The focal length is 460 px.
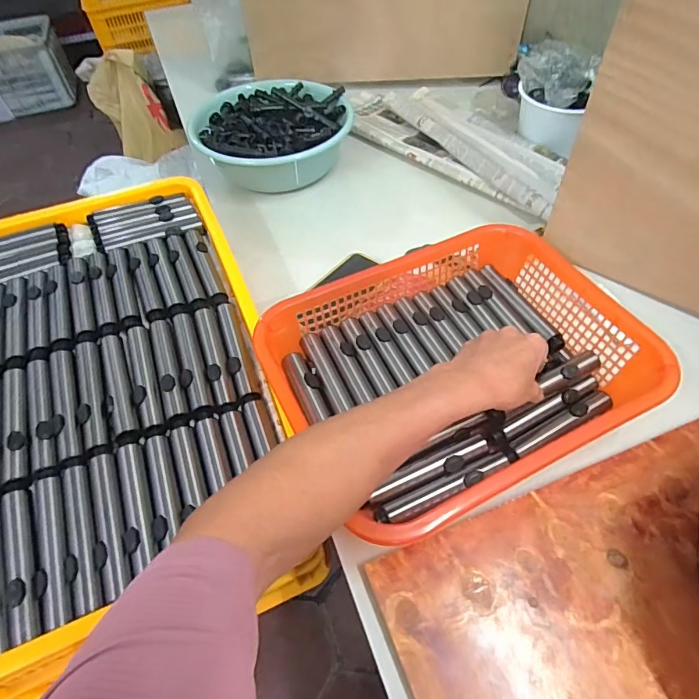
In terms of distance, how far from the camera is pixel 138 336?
565 mm

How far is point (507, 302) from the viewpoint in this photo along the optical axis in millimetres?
592

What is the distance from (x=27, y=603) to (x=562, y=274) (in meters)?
0.65

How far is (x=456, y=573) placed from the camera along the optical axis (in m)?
0.43

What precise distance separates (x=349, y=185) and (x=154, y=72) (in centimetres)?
108.9

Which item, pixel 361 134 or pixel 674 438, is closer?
pixel 674 438

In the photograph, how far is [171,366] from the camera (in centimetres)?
53.9

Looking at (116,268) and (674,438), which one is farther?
(116,268)

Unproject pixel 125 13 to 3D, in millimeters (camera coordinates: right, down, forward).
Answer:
(-820, -1231, 1697)

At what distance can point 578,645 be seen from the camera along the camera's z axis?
401 mm

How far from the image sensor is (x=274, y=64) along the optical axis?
3.504 ft

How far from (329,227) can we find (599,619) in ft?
2.19

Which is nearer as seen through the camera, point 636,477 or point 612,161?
point 636,477

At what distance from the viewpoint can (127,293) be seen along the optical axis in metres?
0.61

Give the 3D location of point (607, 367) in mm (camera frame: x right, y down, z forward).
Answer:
(303, 21, 542)

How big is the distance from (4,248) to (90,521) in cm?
44.6

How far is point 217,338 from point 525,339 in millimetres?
355

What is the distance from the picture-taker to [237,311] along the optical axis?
0.60m

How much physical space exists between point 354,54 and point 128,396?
938 millimetres

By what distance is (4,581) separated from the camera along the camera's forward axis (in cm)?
41.7

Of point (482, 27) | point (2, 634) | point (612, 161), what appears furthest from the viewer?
point (482, 27)

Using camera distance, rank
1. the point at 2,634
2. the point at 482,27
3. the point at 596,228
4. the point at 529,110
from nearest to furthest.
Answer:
the point at 2,634 < the point at 596,228 < the point at 529,110 < the point at 482,27

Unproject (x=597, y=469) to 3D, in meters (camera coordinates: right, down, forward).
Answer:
(0.263, 0.127, 0.491)
